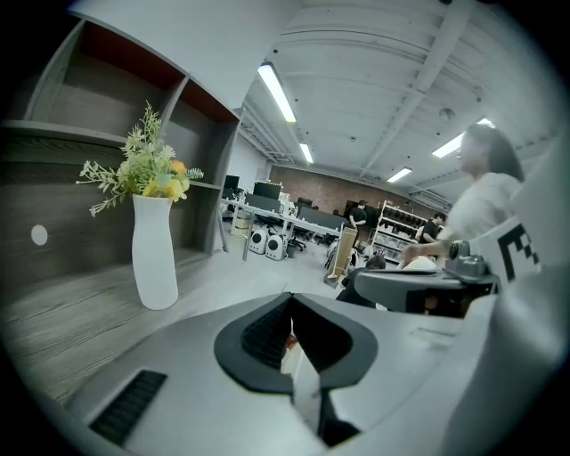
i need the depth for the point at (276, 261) 233.1 centimetres or so.
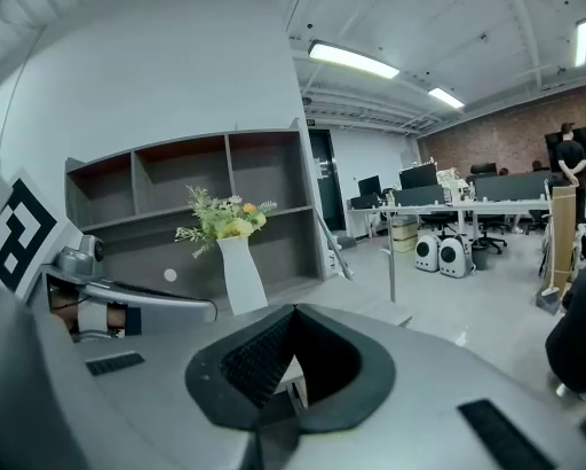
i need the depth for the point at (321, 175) 373.0 centimetres or so.
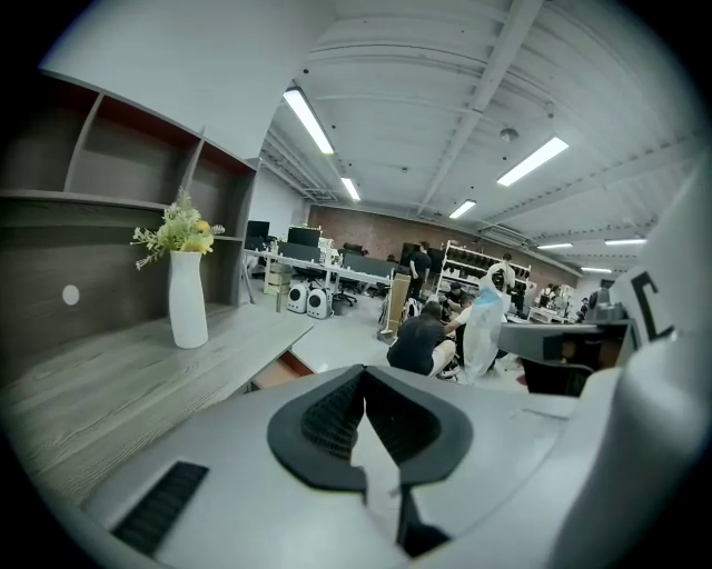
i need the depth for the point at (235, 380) 27.3 centimetres or so.
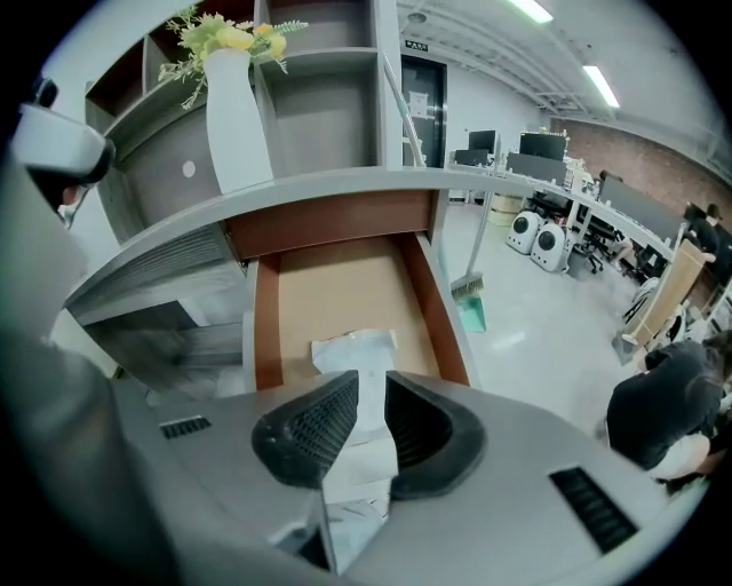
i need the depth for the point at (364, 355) 17.9 centimetres or so.
